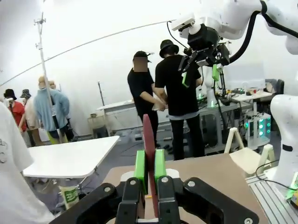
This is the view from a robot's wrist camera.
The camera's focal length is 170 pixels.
[request] Check which of the red pen at (148, 140) and the spot at (56, 179) is farther from the camera.
[reply] The spot at (56, 179).
[request] Check which of the spot at (164, 9) and the spot at (84, 60) is farther from the camera.
[reply] The spot at (84, 60).
[request] Check which of the spot at (20, 126) and the spot at (66, 39) is farther from the camera.
[reply] The spot at (66, 39).
[request] Check which of the spot at (153, 161) and the spot at (140, 98) is farther from the camera.
[reply] The spot at (140, 98).
[request] Tell me how far it is between the red pen at (148, 140) and the spot at (140, 98).
[reply] 7.0 ft.
[request] How far does the spot at (66, 39) sit from the spot at (20, 126)?
[reply] 9.6 ft.
